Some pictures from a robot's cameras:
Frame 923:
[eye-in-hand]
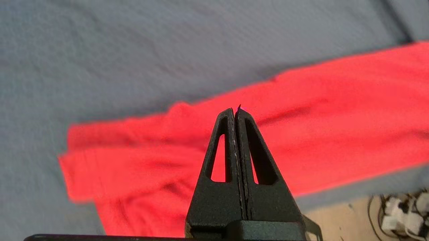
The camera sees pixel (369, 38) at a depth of 26.8 cm.
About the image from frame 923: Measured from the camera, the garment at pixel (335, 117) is 24.2 cm away.
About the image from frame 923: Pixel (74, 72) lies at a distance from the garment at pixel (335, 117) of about 26.3 cm.
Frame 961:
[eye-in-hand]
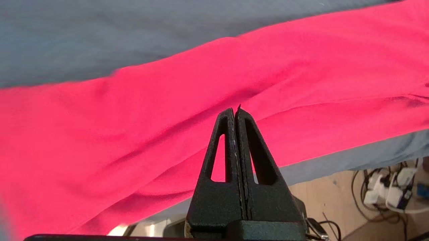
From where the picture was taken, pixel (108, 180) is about 15.7 cm away.
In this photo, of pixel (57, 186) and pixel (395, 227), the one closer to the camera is pixel (57, 186).
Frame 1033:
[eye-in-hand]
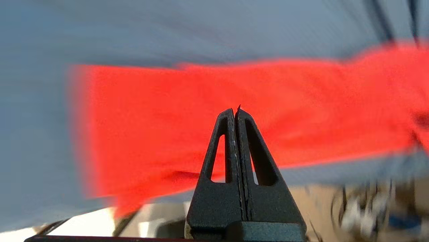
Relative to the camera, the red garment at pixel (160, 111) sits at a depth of 21.5 cm.
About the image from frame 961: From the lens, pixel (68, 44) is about 16.2 cm away.
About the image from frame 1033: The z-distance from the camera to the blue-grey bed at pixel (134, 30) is 19.9 cm.
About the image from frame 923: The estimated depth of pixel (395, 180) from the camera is 31.0 cm.
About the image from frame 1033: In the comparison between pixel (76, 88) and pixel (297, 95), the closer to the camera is pixel (76, 88).
